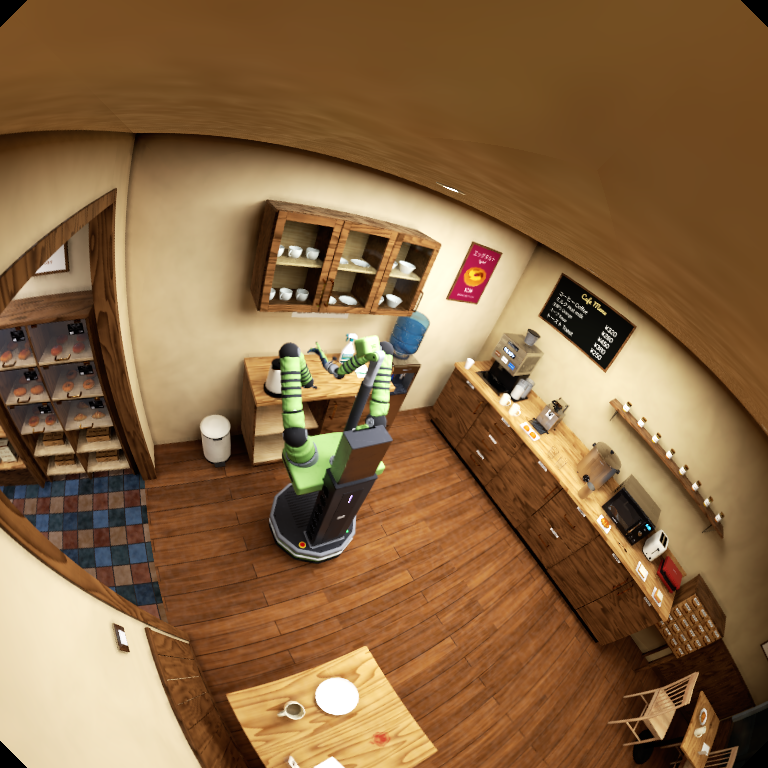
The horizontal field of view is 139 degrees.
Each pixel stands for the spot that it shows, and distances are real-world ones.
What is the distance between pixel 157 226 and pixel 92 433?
1553 mm

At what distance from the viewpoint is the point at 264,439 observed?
2598mm

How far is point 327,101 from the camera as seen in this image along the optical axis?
16.8 centimetres

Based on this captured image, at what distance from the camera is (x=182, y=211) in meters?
1.299

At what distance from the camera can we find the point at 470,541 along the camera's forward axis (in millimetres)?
2584

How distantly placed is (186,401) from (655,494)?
4.131 metres

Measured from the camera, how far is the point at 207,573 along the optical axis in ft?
5.411

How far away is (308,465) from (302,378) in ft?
1.567

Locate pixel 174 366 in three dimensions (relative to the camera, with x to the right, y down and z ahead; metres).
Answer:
(-1.483, -0.124, 1.896)

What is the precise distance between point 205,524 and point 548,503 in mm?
2828

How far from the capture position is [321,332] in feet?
7.852

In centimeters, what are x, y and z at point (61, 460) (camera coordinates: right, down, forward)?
(-253.2, 60.1, 149.4)

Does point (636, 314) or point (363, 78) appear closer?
point (363, 78)

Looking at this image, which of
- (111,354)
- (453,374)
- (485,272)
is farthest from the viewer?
(453,374)

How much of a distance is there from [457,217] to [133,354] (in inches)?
102.30

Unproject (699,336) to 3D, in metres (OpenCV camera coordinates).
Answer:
(0.664, -0.100, 0.421)

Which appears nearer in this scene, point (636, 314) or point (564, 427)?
point (636, 314)

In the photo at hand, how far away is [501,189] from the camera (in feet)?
1.172

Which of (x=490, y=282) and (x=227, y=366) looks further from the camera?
(x=490, y=282)

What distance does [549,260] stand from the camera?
110.37 inches

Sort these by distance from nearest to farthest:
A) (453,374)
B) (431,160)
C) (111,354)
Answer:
(431,160) < (111,354) < (453,374)

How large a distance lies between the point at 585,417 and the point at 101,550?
13.973ft

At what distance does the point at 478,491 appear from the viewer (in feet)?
10.203
